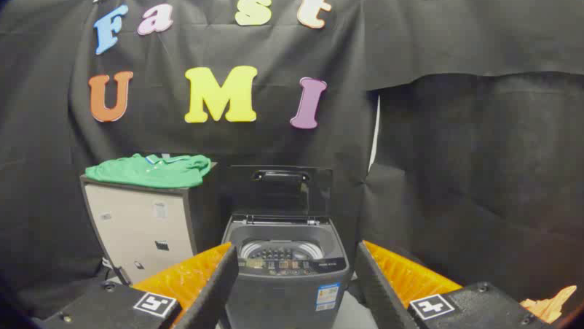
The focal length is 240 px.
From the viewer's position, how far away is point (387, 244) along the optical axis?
1029mm

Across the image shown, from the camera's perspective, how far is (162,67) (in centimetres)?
101.1

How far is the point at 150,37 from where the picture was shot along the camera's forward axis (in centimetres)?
95.1

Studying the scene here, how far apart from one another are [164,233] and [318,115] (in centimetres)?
93.0

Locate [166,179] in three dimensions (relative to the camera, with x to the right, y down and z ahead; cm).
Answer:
(-34.4, 4.8, 57.5)

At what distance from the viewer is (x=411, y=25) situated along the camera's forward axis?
0.663m

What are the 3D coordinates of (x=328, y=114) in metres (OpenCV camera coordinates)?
(0.187, -0.295, 1.168)

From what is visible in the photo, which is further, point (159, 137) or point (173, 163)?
point (159, 137)

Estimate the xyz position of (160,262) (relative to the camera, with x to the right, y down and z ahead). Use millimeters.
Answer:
(-430, 369, 608)

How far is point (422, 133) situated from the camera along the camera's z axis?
813 mm

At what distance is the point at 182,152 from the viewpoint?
1.142m

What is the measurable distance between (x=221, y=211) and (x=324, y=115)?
72.7 centimetres

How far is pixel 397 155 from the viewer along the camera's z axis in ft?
3.241

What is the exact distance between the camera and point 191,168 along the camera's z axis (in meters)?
0.657

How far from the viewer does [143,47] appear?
96.0 cm

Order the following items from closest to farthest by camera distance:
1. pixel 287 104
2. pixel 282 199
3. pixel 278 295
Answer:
1. pixel 278 295
2. pixel 282 199
3. pixel 287 104

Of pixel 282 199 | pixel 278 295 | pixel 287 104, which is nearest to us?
pixel 278 295

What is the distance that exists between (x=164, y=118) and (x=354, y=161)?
41.40 inches

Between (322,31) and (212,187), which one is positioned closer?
(212,187)

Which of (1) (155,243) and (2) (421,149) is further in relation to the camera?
(2) (421,149)

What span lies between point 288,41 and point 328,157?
71.8 centimetres

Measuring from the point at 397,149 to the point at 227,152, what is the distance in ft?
2.684

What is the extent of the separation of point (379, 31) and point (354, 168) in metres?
0.828
